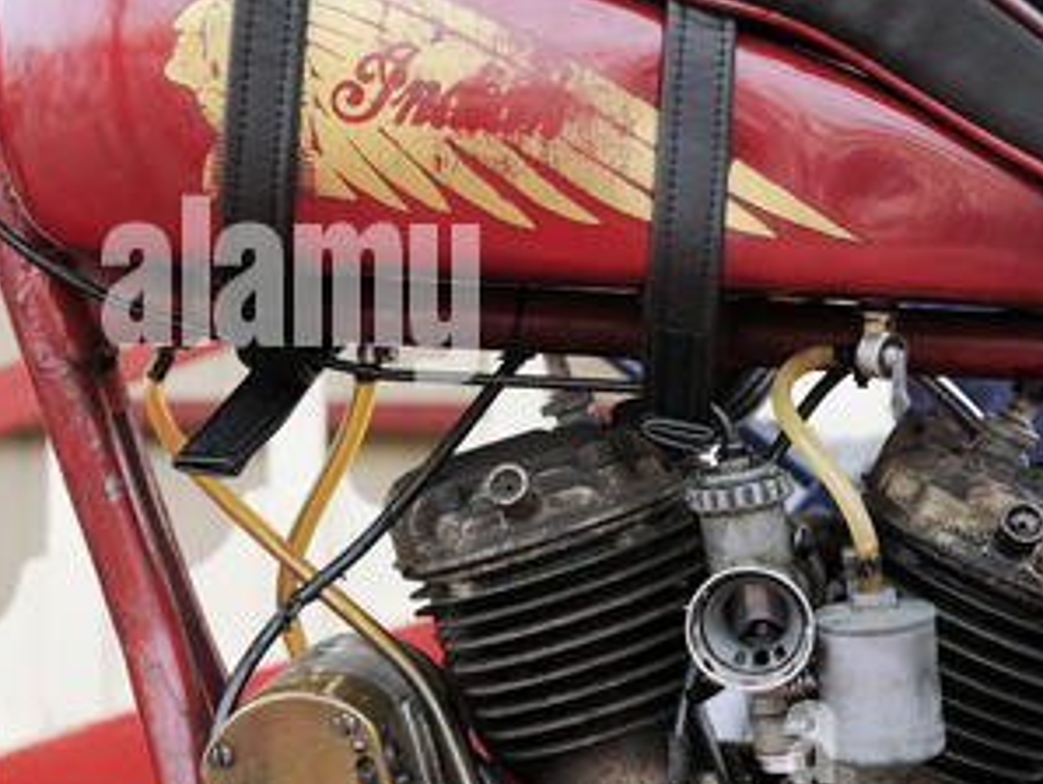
The distance from the camera to the gold indian script logo is 1.21 meters.
The yellow rubber hose @ 337,607 has a depth from the camera of 1.35 meters.
Going straight from the cable @ 75,274 to the yellow rubber hose @ 337,607 covers 0.20 meters.
The z-distance from the camera to the red painted metal tube @ 50,327 is 1.37 meters.
The distance between the lens and the cable @ 75,274 is 1.31 meters.
The 3D distance between the gold indian script logo @ 460,113 and the surface at 978,134 comes to 0.22 meters.
